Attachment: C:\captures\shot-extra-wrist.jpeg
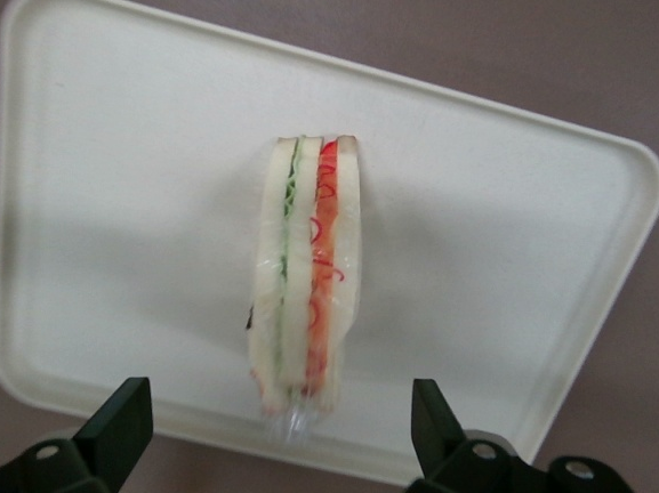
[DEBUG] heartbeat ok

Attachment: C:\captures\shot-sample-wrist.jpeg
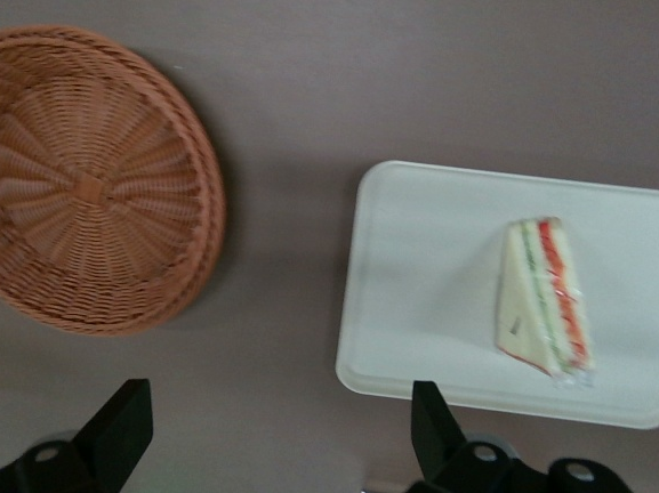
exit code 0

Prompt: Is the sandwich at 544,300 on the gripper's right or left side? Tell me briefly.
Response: The answer is right.

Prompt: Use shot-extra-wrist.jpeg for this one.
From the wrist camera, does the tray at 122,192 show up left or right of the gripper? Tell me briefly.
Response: Left, that's it.

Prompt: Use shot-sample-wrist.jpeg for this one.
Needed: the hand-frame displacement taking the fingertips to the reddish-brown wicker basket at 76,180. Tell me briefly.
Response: Head 0.232 metres left, 0.067 metres up and 0.301 metres forward.

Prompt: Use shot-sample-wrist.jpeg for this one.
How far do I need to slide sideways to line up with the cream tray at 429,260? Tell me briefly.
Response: Best guess: 0.129 metres right.

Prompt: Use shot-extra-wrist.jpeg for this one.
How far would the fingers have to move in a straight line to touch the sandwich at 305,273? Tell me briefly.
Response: My estimate: 0.056 metres.

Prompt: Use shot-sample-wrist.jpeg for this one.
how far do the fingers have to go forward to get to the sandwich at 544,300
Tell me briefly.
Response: The sandwich at 544,300 is 0.231 metres ahead.

